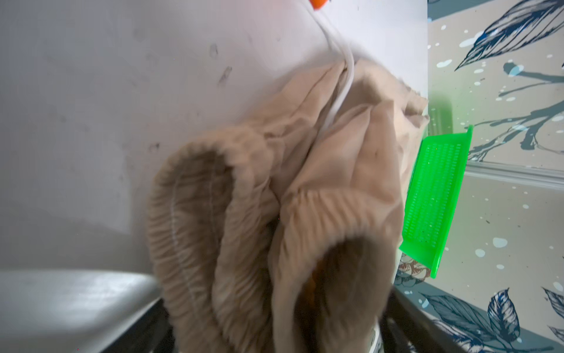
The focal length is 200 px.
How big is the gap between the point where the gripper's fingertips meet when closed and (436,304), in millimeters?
843

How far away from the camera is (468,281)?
24.92 inches

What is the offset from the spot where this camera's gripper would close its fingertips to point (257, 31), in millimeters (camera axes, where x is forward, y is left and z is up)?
(11, 12, 120)

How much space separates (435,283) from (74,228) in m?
0.920

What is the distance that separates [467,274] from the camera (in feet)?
2.103

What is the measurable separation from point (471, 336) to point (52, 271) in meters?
0.932

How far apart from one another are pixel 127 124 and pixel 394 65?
0.319 m

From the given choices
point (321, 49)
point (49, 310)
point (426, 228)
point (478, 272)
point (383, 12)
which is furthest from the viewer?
point (478, 272)

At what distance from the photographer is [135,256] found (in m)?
0.083

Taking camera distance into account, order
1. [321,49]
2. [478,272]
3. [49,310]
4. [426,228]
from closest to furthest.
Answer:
[49,310] → [321,49] → [426,228] → [478,272]

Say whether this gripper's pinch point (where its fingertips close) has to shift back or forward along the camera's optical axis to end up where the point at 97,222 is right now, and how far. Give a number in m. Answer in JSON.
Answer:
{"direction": "back", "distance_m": 0.022}

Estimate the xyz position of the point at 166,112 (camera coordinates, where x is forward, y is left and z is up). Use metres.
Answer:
(0.081, 0.047, 0.023)

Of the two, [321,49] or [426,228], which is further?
[426,228]

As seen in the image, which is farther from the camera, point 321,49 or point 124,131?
point 321,49

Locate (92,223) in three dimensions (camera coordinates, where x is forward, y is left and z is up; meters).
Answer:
(0.071, 0.067, -0.017)

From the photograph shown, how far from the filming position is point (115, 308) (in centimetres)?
8.1

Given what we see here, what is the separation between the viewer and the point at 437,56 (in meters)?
0.458

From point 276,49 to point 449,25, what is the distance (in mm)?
490

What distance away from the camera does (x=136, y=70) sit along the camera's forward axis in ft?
0.233

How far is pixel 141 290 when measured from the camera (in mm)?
87

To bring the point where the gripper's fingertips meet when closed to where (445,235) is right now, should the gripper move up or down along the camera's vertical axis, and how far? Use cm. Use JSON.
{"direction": "down", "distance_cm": 8.2}

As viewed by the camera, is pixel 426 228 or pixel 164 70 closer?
pixel 164 70

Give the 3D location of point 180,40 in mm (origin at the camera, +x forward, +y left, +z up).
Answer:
(80, 40, 49)

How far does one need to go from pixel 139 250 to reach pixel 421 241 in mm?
574

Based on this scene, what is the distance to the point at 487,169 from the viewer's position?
70.1cm

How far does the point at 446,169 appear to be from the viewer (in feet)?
1.608

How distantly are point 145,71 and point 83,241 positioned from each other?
61 millimetres
